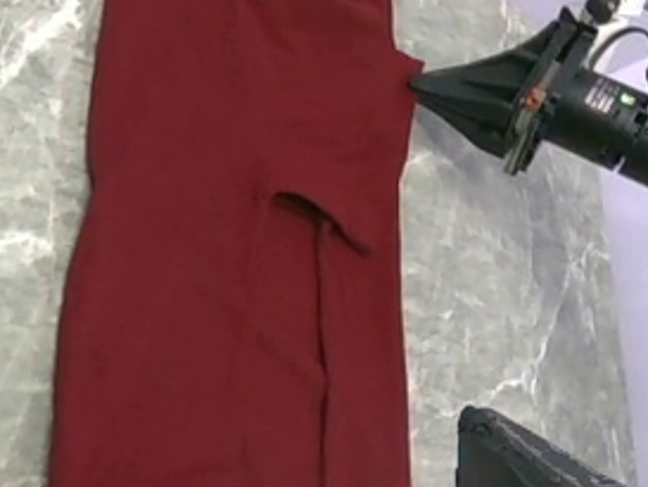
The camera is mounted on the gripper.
Query: Can you tell how far the surface at (613, 291) is from the camera? Use a full sentence.
Result: The distance from the camera to the surface at (613, 291) is 92.5 centimeters.
Query: Less than 100 centimeters from the camera: is that where the surface at (248, 98) is? Write 1 for yes and 0 for no.
Result: 1
Query: Estimate the distance from the camera to the surface at (601, 426). Use a full sentence.
Result: The range from the camera to the surface at (601, 426) is 83.0 centimeters.
Query: Which lies at a shorter distance from the camera: the surface at (490, 443) or the surface at (243, 386)? Use a full sentence.
Result: Of the surface at (490, 443) and the surface at (243, 386), the one in front from the camera's view is the surface at (490, 443).
Query: Range to the surface at (373, 22)? Use a full sentence.
Result: The distance between the lens and the surface at (373, 22) is 67.1 centimeters.
